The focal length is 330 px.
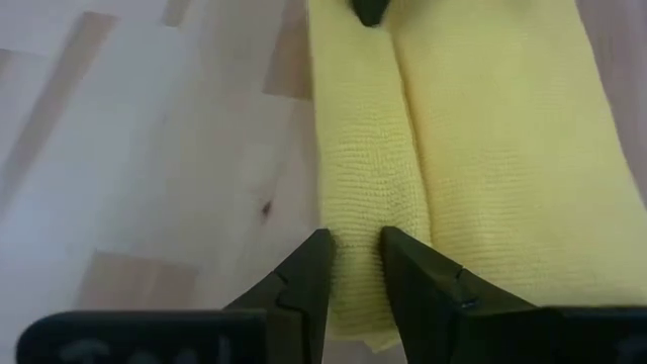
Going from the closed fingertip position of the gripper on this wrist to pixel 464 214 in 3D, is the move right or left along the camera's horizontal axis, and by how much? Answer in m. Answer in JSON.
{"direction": "right", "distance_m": 0.038}

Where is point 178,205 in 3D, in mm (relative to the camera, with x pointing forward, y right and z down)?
(116, -51, 8)

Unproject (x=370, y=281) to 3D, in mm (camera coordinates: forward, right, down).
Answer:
(100, 15, 30)

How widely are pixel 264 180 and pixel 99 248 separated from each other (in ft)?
0.20

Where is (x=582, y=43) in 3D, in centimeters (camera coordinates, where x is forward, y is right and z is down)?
(14.1, 11.3, -6.0)

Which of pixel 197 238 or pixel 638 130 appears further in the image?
pixel 638 130

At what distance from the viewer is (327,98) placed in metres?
0.12

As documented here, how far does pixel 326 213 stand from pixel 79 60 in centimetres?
11.9

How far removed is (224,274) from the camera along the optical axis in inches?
4.34

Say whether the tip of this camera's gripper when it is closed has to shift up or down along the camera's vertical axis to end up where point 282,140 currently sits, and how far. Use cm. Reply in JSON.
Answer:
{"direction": "up", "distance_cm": 3.5}

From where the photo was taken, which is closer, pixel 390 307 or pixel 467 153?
pixel 390 307

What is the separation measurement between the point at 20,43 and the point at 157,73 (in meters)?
0.06

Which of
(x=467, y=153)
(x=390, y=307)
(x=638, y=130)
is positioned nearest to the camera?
(x=390, y=307)

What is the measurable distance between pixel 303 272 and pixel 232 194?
5.7 cm

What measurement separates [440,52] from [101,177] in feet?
0.45

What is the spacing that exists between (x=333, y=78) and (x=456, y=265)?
0.264ft

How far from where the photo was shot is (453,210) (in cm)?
11.3

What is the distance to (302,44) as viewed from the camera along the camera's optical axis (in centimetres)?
14.2

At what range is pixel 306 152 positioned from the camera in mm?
126

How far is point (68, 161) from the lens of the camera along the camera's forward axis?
0.390 feet

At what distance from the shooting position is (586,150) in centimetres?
12.4

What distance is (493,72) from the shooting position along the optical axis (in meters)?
0.13

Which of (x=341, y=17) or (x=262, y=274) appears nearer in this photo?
(x=262, y=274)

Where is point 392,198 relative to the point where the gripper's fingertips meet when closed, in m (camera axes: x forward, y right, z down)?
(0.000, 0.013, -0.013)

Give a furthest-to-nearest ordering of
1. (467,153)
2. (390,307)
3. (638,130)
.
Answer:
(638,130) → (467,153) → (390,307)

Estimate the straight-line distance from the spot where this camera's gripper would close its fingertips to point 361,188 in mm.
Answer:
17

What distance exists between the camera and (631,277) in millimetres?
111
